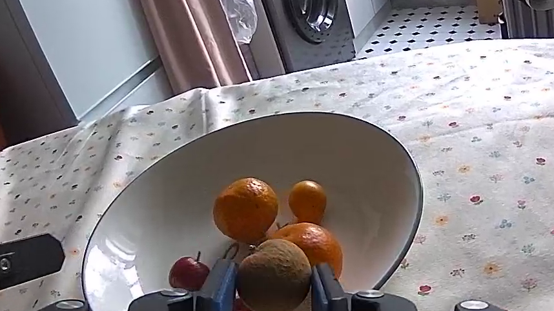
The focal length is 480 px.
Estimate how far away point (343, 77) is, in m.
0.466
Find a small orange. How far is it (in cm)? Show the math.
Pixel: (308, 201)
Edges: (288, 200), (326, 203)
Size in the image = √((326 − 288)² + (203 − 200)²) = 38 px
True size ≈ 2.3 cm
Depth = focal length × true size ÷ size in the image = 480 × 2.3 ÷ 38 = 29.1 cm
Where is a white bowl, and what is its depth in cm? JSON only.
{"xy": [399, 175], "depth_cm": 26.8}
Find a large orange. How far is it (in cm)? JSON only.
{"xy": [245, 208], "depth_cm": 27.5}
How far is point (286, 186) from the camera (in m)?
0.328
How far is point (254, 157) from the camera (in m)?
0.344
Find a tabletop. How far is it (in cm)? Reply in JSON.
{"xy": [553, 196], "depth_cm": 25.3}
